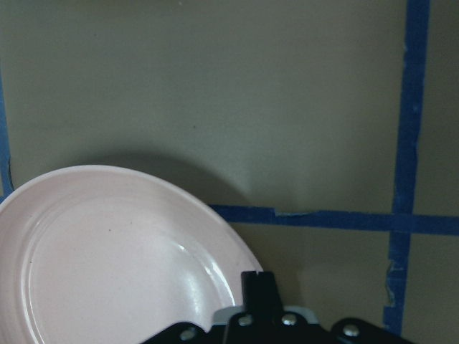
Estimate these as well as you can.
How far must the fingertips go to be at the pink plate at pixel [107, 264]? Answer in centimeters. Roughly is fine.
10 centimeters in a straight line.

